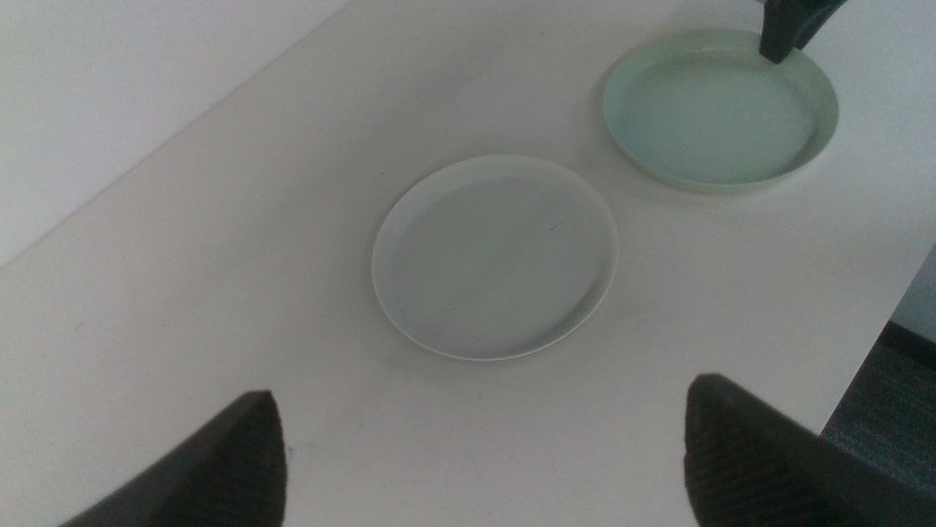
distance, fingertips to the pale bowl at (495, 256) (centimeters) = 41
